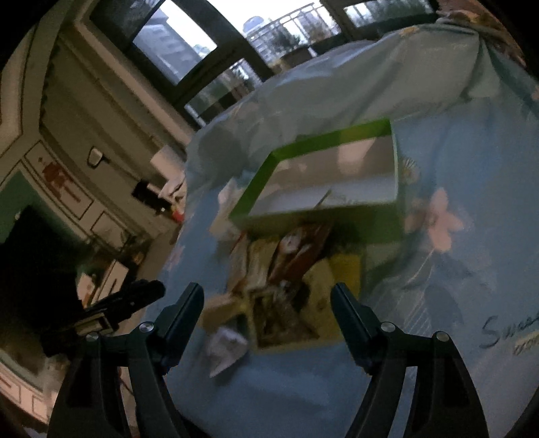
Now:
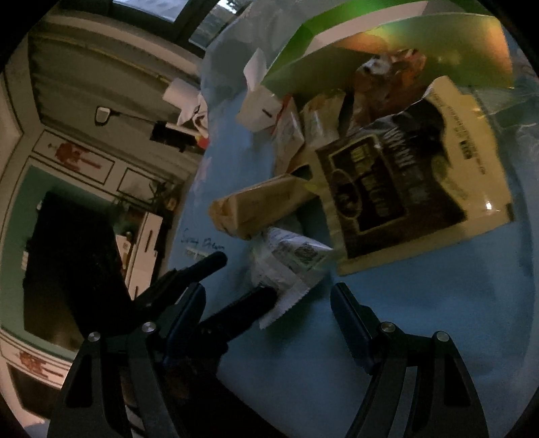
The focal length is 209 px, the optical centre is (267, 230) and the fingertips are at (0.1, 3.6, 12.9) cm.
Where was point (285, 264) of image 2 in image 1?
[225, 346]
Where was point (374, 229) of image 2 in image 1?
[271, 336]
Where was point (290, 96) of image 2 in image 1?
[245, 231]
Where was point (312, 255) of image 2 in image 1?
[238, 344]
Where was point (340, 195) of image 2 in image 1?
[256, 316]
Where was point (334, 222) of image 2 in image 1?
[252, 328]
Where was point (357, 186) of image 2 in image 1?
[264, 314]
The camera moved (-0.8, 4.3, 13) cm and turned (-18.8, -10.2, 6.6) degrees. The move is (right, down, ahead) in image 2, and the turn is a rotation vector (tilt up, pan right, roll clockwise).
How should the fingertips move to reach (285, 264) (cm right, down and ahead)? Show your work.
In image 1: (225, 346)
Lens distortion: too large to triangulate
Depth by eye: about 12.8 cm
Right of the camera = (x - centre x) * depth / focal length = (285 - 267) * 12.8 / 209 = 1.1 cm
Down from the camera = (y - centre y) * depth / focal length = (264 - 230) * 12.8 / 209 = 2.1 cm
From the fingertips = (right, down, depth) - fingertips = (1.1, 2.1, 12.8) - (0.1, 3.6, 12.9) = (1.0, -1.5, -0.1) cm
Between the fingers? maybe
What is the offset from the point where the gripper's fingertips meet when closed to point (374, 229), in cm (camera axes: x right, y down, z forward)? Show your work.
In image 1: (271, 336)
Lens distortion: too large to triangulate
Depth by eye: about 11.1 cm
Right of the camera: about 6.3 cm
Down from the camera: about 0.0 cm
From the fingertips = (right, down, depth) - fingertips = (6.3, 0.0, 11.1) - (0.1, 3.6, 12.9) = (6.2, -3.6, -1.8) cm
Between the fingers? no
